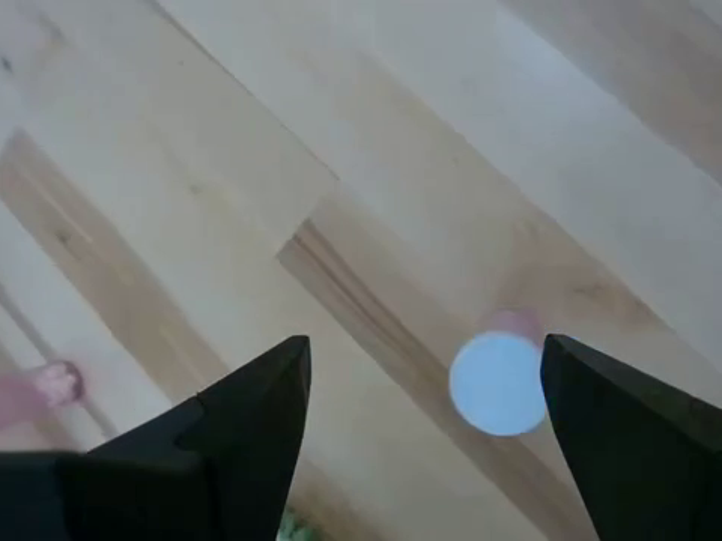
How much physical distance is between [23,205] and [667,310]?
31.8cm

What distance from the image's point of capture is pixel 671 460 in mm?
63

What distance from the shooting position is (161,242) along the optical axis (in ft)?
0.797

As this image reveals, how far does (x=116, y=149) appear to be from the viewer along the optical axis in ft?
0.812

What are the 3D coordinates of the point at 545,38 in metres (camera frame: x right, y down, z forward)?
(0.068, -0.085, 0.174)

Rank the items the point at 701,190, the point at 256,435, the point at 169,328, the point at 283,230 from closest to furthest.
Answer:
the point at 256,435
the point at 701,190
the point at 283,230
the point at 169,328

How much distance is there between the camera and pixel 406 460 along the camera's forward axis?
0.209 metres

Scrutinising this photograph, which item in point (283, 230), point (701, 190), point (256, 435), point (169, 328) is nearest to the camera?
point (256, 435)

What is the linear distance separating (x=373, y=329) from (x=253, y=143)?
99mm

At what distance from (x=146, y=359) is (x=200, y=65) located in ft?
0.485

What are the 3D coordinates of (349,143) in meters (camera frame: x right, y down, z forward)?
(-0.004, -0.053, 0.205)

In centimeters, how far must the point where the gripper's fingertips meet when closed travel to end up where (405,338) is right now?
9.6

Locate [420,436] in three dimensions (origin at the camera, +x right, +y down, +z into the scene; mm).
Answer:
(26, 71, 206)

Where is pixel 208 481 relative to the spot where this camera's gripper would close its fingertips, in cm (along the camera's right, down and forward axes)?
(-3.4, 0.6, -4.9)

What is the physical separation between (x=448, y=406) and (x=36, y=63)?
272 millimetres

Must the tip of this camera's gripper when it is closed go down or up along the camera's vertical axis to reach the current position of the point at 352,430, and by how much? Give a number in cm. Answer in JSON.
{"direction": "down", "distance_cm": 5.2}

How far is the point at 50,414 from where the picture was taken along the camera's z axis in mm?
282

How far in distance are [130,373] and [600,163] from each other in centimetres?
24.4

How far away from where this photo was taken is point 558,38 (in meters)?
0.173

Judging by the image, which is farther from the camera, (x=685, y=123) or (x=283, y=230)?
(x=283, y=230)

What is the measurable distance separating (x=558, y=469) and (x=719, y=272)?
0.309 feet

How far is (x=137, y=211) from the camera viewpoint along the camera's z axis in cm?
24.7

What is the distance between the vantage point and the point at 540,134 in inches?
7.01

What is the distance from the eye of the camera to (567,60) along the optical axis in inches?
6.79

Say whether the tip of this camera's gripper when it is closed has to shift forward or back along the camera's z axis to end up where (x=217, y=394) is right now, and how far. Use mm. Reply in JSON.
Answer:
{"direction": "back", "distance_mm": 33}

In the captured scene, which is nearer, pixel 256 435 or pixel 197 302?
pixel 256 435

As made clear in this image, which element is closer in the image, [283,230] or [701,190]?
[701,190]
